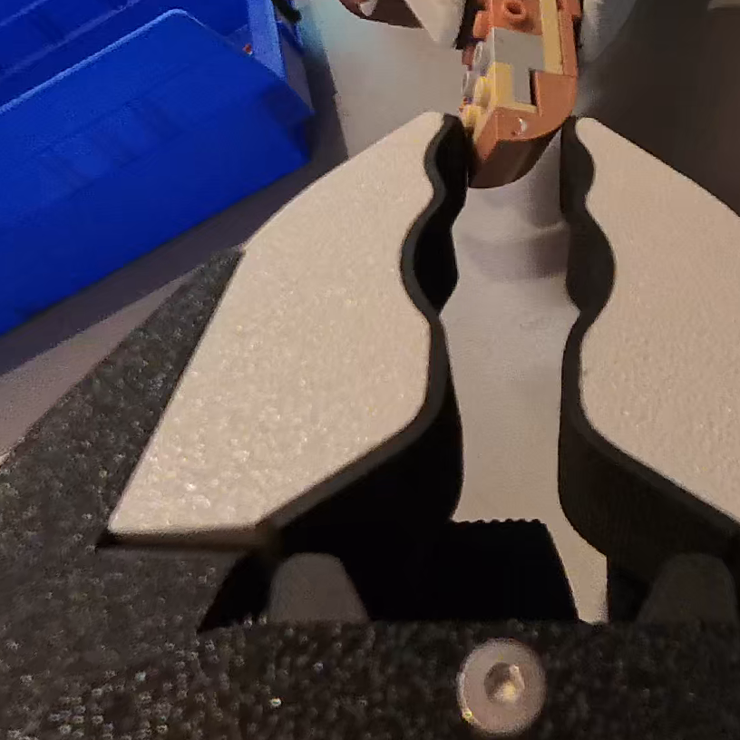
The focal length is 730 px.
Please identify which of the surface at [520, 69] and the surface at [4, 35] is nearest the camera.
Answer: surface at [520, 69]
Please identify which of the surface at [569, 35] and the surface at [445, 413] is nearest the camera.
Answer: surface at [445, 413]
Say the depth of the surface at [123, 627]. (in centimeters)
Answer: 6.7
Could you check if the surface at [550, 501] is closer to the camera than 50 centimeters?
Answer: Yes.
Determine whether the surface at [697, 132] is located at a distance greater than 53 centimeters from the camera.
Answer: No.
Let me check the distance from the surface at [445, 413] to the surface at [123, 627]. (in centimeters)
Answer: 3.2
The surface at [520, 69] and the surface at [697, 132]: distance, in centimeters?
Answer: 16.8
